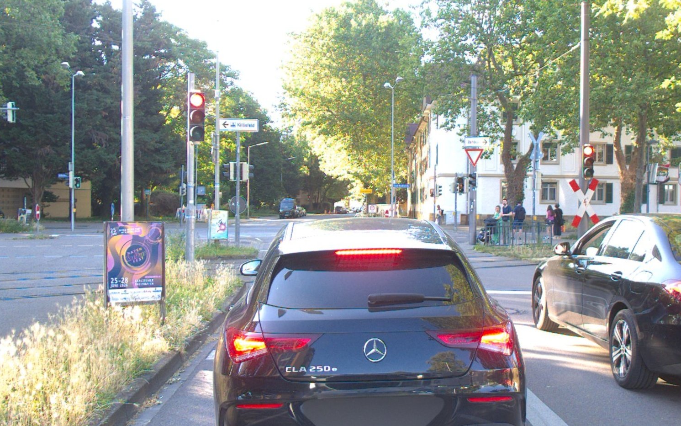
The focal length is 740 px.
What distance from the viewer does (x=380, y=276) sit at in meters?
3.88

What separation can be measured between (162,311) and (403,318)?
543 centimetres

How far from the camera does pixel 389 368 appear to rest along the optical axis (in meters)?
3.56

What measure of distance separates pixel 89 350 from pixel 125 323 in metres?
1.02

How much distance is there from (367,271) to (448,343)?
1.98ft

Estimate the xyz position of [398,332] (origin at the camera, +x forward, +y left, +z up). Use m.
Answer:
(3.60, -0.29, -0.56)

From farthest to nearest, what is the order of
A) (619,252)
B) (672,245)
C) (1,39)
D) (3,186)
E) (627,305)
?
(3,186) → (1,39) → (619,252) → (627,305) → (672,245)

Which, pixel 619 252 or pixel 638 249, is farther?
pixel 619 252

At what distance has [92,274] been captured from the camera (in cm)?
1713

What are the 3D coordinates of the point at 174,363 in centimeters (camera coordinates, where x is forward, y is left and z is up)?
(695, 155, -134)

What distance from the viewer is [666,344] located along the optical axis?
18.3 feet

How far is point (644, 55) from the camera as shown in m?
35.7

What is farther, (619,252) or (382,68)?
(382,68)

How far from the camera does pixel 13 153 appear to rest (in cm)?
5410

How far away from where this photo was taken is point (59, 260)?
2067 cm

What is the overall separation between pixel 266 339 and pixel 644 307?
11.4 feet

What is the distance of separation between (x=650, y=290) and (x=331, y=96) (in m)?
56.8

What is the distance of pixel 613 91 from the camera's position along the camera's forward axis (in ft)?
105

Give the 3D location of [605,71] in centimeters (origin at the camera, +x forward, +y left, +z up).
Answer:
(3221, -1170, 594)

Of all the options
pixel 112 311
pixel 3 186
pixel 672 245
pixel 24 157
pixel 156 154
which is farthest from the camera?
pixel 3 186

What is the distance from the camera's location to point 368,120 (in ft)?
206

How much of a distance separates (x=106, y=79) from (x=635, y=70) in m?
39.6

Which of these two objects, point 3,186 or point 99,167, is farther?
point 3,186
